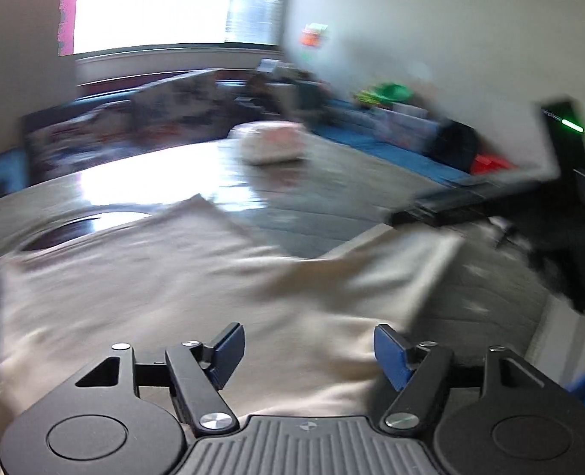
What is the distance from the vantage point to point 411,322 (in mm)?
243

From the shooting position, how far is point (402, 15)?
1.906 meters

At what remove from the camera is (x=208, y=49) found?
2447mm

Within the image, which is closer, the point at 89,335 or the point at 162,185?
the point at 89,335

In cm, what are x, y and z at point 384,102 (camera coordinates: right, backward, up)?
(65.1, -208.8, 98.5)

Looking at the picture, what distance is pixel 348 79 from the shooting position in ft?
8.231

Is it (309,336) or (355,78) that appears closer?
(309,336)

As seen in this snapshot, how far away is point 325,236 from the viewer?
1.175 ft

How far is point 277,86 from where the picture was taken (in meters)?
2.163

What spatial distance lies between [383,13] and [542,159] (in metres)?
1.625

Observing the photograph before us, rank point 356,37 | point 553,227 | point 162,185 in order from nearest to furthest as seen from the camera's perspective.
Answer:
point 553,227, point 162,185, point 356,37

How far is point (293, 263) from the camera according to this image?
27.1cm

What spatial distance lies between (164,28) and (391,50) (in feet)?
6.325

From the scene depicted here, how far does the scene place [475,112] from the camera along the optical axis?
1.808 meters

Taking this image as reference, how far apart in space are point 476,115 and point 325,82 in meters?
1.418

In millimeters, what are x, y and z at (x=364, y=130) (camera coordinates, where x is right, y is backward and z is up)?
(540, -2297, 822)

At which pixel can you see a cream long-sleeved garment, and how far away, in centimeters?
[171,277], 27.3 centimeters

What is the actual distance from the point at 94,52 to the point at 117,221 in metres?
2.494
